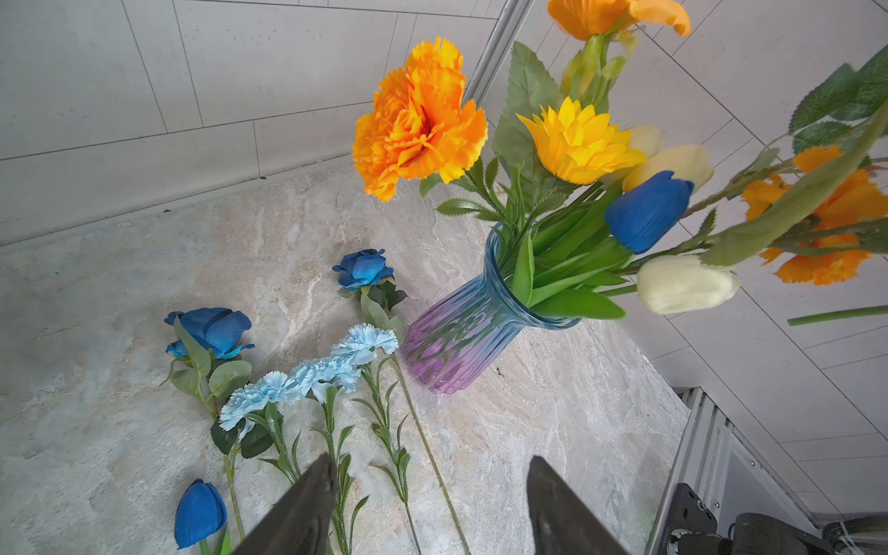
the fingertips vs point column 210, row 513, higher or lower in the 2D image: higher
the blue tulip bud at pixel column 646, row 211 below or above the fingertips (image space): above
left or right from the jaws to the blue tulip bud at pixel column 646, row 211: right
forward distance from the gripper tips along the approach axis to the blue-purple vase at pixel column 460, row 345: 0.20m
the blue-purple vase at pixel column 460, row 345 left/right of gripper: right
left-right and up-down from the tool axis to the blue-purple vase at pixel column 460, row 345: right 0.03m, down 0.11m
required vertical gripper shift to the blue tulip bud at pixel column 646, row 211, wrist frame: up 0.04m
